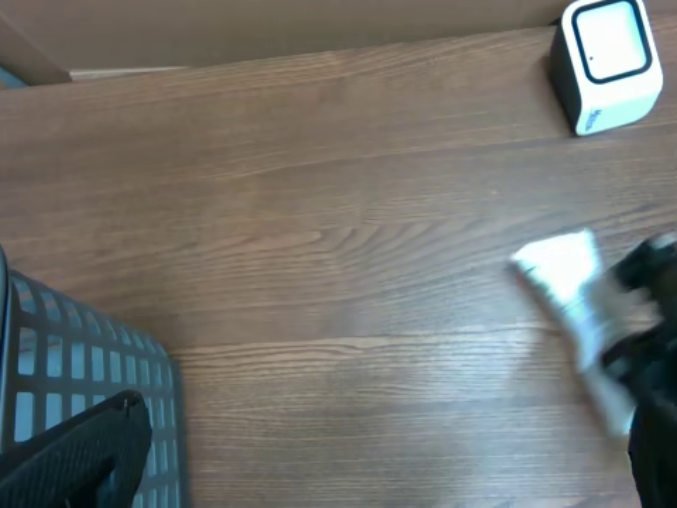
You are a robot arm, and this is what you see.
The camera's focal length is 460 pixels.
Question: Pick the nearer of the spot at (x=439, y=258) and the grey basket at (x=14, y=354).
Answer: grey basket at (x=14, y=354)

